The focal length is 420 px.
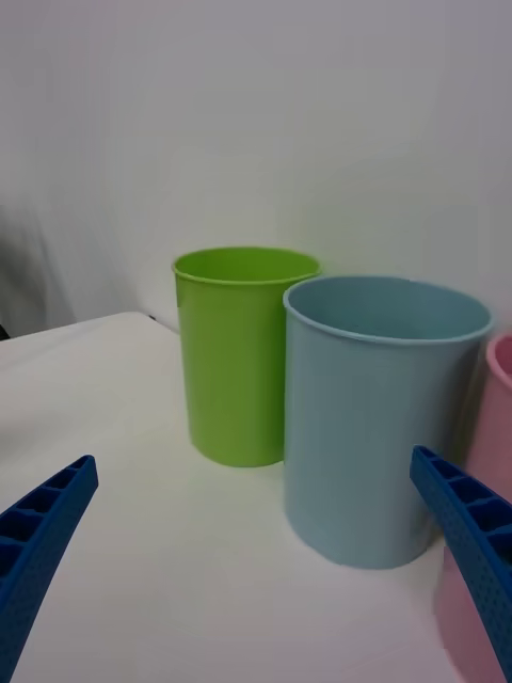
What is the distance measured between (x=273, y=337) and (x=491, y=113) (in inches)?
10.20

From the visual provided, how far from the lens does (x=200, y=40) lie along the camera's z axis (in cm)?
56.5

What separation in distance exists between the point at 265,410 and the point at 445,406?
0.201 metres

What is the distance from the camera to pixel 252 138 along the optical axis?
539 mm

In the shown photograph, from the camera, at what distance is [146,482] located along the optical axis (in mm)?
459

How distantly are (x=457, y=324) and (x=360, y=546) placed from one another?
20.9 centimetres

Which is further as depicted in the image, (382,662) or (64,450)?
(64,450)

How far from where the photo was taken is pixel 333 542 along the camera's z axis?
36.3 centimetres

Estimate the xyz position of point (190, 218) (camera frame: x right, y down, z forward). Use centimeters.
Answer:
(-10.3, -21.2, 70.3)

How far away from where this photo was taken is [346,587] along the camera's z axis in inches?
13.72

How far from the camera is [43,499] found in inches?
4.57

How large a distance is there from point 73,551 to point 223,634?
15.9 centimetres

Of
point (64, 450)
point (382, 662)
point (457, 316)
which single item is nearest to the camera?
point (382, 662)

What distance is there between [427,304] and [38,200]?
4.637 feet

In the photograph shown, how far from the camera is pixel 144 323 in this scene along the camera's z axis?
2.918 feet

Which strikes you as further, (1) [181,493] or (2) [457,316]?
(1) [181,493]

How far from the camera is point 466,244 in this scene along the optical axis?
0.371 meters

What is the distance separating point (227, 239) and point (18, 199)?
4.547 feet

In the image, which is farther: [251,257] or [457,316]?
[251,257]

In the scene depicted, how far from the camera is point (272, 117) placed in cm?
50.4

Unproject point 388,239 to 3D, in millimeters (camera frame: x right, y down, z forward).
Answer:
(140, -108, 428)

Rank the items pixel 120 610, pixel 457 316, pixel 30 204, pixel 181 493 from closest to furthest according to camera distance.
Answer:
pixel 120 610 → pixel 457 316 → pixel 181 493 → pixel 30 204

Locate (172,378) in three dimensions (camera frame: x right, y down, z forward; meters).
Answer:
(-0.127, 0.054, 0.673)
